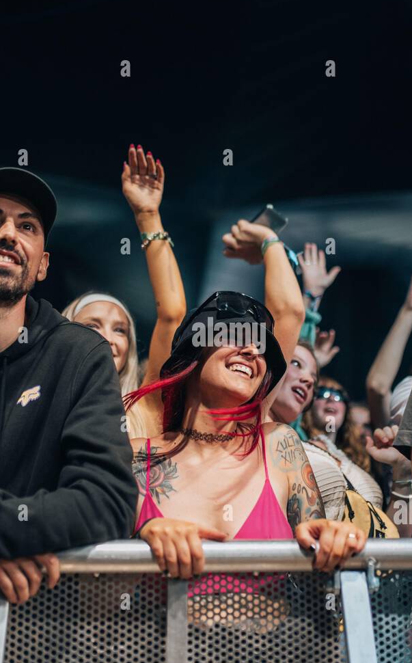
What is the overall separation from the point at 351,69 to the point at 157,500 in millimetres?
3793

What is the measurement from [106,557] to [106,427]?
422mm

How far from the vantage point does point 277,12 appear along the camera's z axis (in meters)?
5.59

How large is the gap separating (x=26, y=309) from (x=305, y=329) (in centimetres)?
236

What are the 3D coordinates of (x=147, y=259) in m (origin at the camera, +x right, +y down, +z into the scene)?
(-0.28, -0.35, 4.25)

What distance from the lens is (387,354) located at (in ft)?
16.6

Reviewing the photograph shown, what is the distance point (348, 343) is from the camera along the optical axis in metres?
5.27

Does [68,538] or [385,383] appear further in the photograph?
[385,383]

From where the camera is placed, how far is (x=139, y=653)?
1956mm

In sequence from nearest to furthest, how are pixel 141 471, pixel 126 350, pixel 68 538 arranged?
pixel 68 538 → pixel 141 471 → pixel 126 350

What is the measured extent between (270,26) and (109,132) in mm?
1249

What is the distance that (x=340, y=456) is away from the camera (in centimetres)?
431

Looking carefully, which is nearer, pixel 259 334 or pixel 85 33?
pixel 259 334

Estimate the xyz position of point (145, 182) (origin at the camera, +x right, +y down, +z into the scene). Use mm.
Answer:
(-300, -745, 4419)

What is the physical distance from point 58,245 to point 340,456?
81.1 inches

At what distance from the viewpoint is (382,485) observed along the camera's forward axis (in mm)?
4453

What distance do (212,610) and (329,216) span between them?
3.86 metres

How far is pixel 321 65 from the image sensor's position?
18.5 ft

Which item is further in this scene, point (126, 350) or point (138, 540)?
point (126, 350)

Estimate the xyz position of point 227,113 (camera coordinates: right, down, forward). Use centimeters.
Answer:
(13, -137, 557)

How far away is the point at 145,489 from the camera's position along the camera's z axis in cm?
279

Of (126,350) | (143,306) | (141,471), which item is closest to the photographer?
(141,471)

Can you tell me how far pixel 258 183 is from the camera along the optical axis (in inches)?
220
